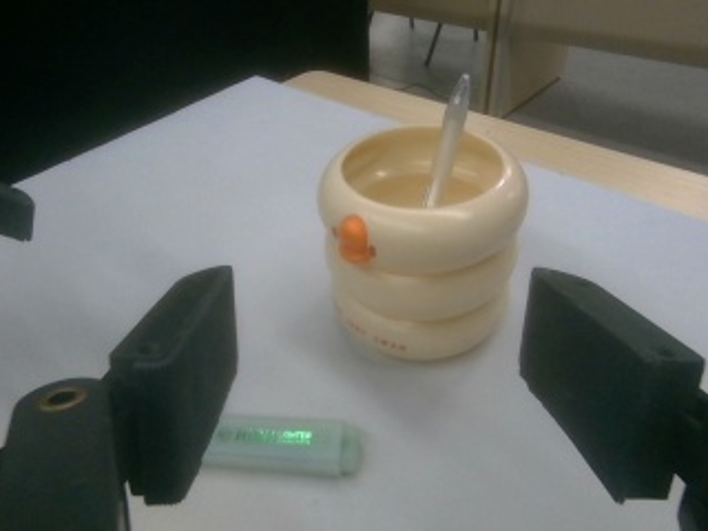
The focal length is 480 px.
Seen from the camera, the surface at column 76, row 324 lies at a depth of 31 centimetres.
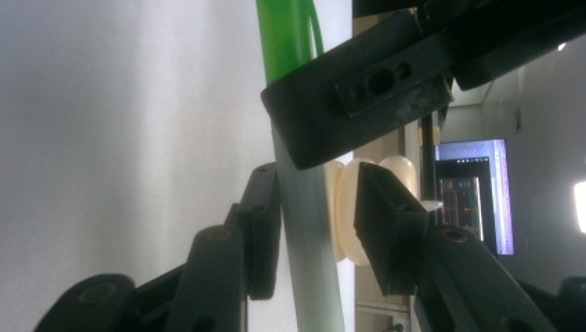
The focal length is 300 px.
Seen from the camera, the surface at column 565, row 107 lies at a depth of 298 centimetres.
